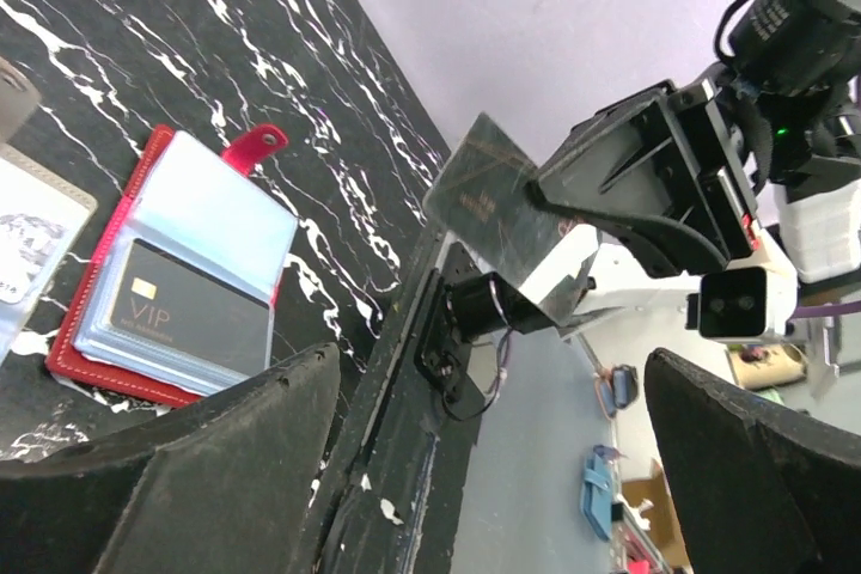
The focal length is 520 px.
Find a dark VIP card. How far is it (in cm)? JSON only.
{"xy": [181, 310], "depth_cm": 26.8}
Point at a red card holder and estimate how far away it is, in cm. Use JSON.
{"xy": [262, 140], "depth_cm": 34.3}
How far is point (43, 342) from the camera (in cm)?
22.3
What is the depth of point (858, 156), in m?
0.326
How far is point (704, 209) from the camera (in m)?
0.264
